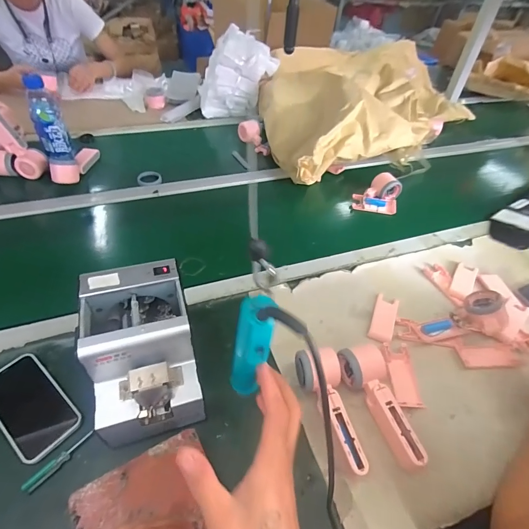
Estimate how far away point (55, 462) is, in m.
0.41
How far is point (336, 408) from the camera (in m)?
0.43
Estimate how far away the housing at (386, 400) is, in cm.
47.1
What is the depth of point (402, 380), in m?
0.52
